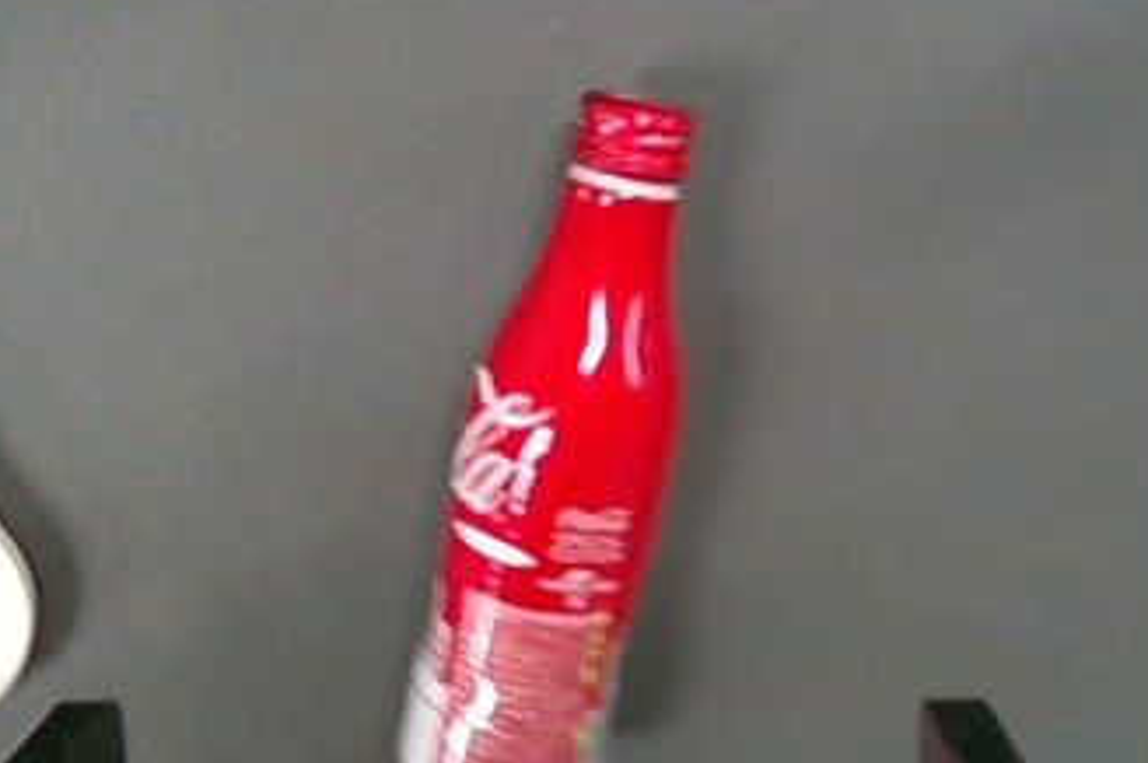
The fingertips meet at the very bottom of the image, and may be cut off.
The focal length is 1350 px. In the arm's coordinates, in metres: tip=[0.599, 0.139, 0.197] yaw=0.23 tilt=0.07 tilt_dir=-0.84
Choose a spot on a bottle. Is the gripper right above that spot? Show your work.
Bottle: at (547, 526)
Going straight down, the gripper lands at: (528, 375)
Offset right in the picture ≈ 0.004 m
Offset up in the picture ≈ -0.033 m
Picture right, in the arm's axes = (cos(yaw), sin(yaw)) = (cos(0.23), sin(0.23)) = (0.974, 0.228)
Picture up, in the arm's axes = (-sin(yaw), cos(yaw)) = (-0.228, 0.974)
Move = offset right · picture right + offset up · picture up = 0.004 · (0.974, 0.228) + (-0.033) · (-0.228, 0.974) = (0.011, -0.031) m
Goal = tip + move = (0.599, 0.139) + (0.011, -0.031) = (0.610, 0.108) m
Length of the move = √(0.011² + (-0.031)²) = 0.033 m
Lined up (within 0.02 m)? 0.033 ≥ 0.02, so no
